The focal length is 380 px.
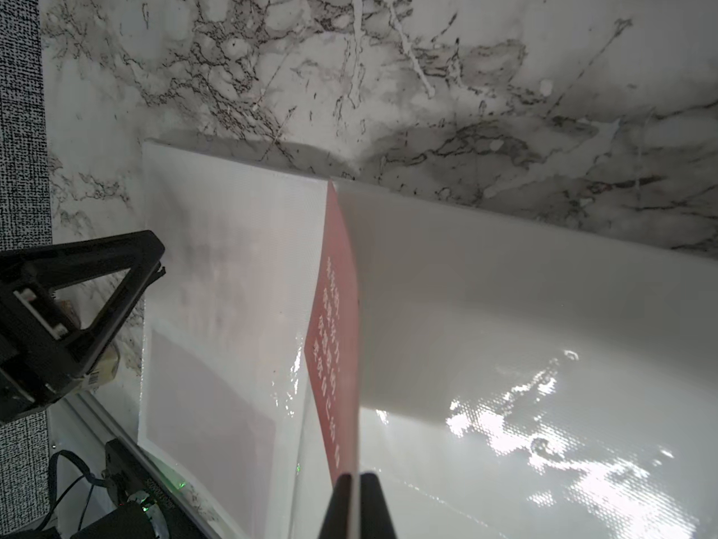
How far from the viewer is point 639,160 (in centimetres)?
12.9

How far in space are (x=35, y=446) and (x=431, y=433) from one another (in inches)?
25.87

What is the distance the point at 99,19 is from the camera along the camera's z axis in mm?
335

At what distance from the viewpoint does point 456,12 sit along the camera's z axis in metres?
0.161

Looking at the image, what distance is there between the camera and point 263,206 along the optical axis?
0.221 metres

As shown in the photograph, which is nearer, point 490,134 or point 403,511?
point 490,134

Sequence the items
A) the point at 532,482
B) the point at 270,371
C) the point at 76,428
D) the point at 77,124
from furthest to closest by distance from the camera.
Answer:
1. the point at 76,428
2. the point at 77,124
3. the point at 270,371
4. the point at 532,482

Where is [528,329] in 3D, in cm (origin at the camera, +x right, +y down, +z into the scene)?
(6.4, 2.1, 14.1)

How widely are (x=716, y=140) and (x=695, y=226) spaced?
0.081 ft

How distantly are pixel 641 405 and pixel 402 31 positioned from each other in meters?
0.169

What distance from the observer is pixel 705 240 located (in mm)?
120

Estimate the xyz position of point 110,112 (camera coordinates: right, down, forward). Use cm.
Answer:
(-22.0, -12.9, 34.0)

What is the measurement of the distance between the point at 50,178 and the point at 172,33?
273mm

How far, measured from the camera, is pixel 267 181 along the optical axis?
21.8cm

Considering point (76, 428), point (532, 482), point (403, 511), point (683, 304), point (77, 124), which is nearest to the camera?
point (683, 304)

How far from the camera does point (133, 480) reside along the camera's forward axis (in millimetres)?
370

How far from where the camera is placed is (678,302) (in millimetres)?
122

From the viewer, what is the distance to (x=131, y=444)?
1.270 feet

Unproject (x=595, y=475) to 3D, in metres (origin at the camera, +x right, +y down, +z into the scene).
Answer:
(0.085, 0.069, 0.132)

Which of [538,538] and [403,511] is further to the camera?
[403,511]

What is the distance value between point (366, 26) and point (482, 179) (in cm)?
9.2

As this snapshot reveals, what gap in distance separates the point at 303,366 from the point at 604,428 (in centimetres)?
14.4

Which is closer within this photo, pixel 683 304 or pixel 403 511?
pixel 683 304
